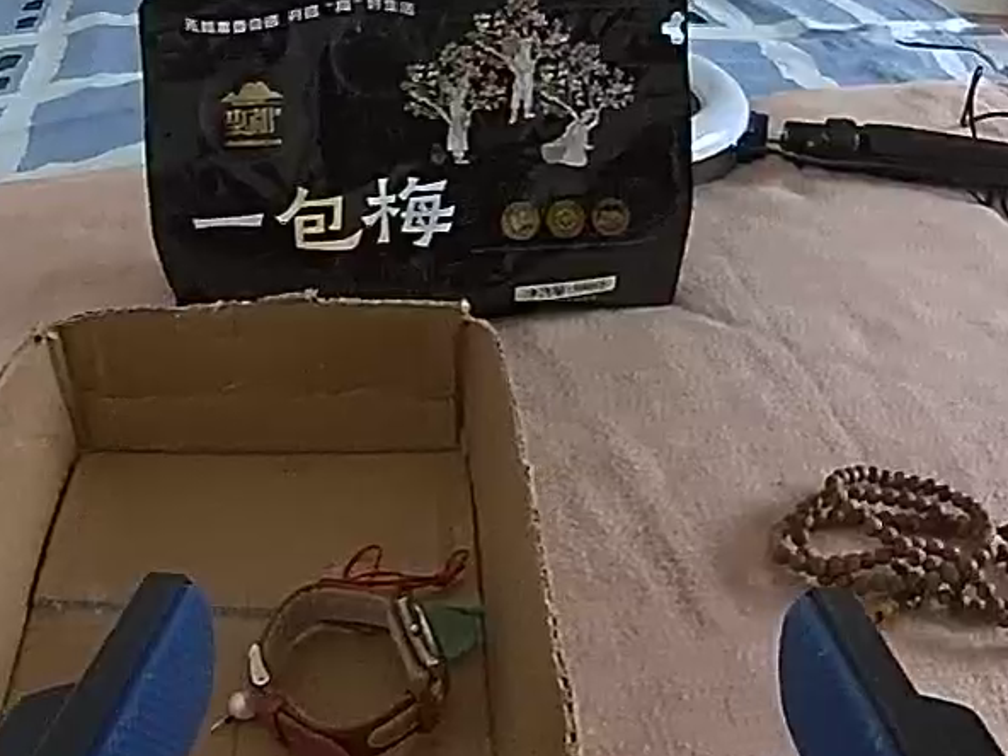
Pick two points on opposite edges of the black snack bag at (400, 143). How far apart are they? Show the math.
Real size ≈ 23.3 cm
Endpoints: (147, 143), (688, 143)
Size in pixels = 688 - 147 = 541 px
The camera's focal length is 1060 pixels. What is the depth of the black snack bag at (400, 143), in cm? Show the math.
Depth = focal length · real size / size in pixels = 1060 · 23.3 / 541 = 45.7 cm
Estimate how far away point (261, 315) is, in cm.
37.1
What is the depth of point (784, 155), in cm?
61.0
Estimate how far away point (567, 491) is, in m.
0.388
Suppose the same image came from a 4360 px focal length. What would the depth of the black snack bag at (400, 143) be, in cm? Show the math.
Depth = focal length · real size / size in pixels = 4360 · 23.3 / 541 = 187.8 cm
